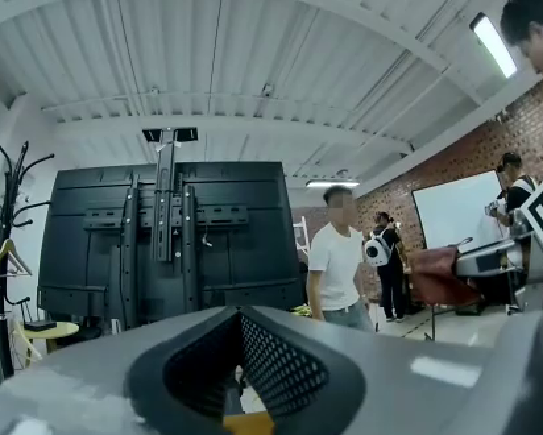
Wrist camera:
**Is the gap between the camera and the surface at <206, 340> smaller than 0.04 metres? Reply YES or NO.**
NO.

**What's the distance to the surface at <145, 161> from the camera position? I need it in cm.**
It's about 258.7 centimetres away.

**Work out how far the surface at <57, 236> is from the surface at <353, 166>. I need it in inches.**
Looks like 165.8 inches.

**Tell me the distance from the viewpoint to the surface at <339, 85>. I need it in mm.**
1893 millimetres.

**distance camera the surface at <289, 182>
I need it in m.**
Around 3.881 metres.

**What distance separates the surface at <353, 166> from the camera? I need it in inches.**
Close to 147.8 inches.

